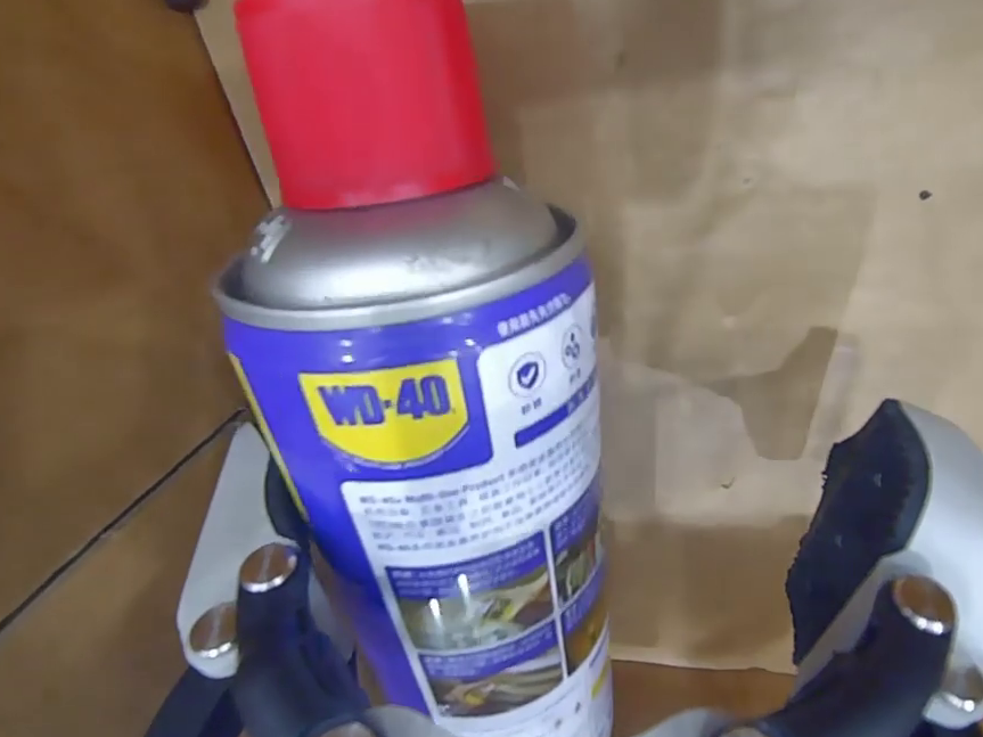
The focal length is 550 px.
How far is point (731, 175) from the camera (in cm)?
10.5
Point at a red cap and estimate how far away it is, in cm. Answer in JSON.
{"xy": [363, 70], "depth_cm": 6.5}
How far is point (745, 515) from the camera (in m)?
0.152
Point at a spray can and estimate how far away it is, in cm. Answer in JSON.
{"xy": [409, 316], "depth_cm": 6.7}
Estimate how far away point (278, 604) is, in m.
0.077
